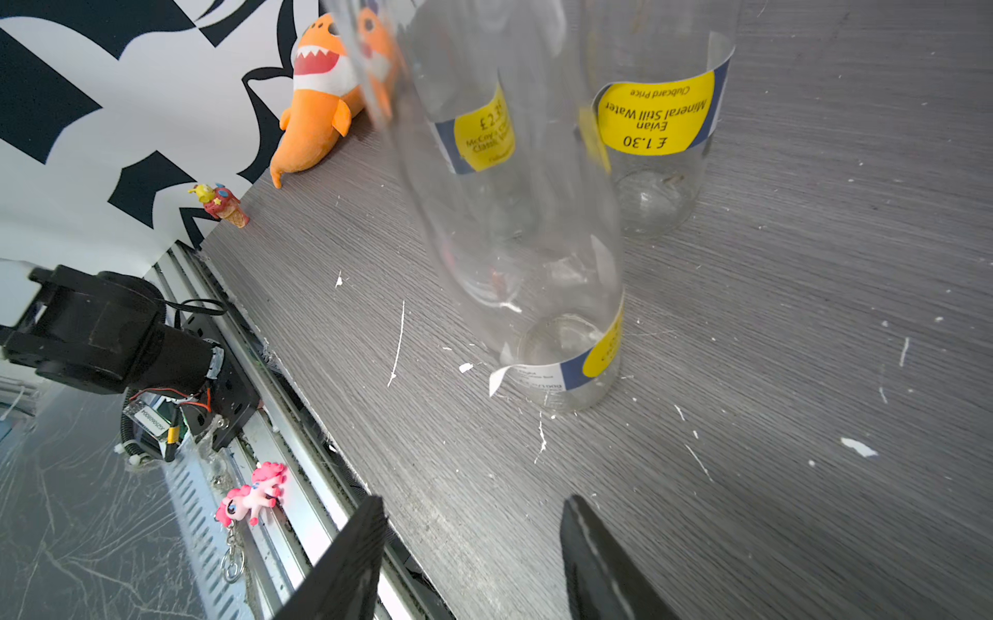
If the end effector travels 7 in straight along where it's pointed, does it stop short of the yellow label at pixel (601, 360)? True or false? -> False.
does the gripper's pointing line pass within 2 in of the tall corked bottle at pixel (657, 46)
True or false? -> False.
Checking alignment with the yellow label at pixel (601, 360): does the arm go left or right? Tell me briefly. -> Right for the yellow label at pixel (601, 360).
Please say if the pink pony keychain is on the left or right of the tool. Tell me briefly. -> My answer: left.
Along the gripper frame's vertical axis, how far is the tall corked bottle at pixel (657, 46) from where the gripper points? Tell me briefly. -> It's 4.6 in up in the gripper's frame.
